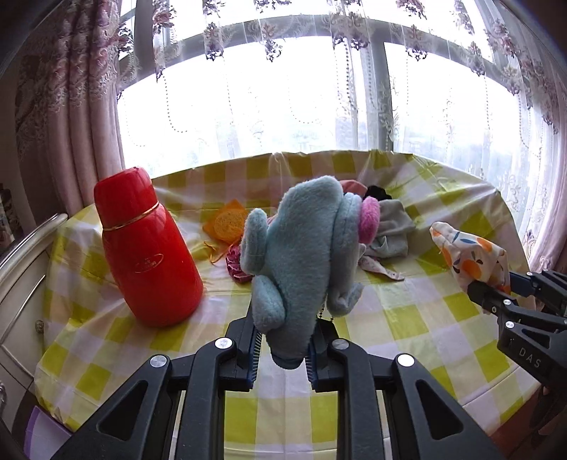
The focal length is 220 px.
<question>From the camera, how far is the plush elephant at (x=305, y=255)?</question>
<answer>about 0.084 meters</answer>
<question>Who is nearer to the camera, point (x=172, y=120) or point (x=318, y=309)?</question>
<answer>point (x=318, y=309)</answer>
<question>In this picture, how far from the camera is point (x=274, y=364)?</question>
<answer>about 0.229 meters</answer>
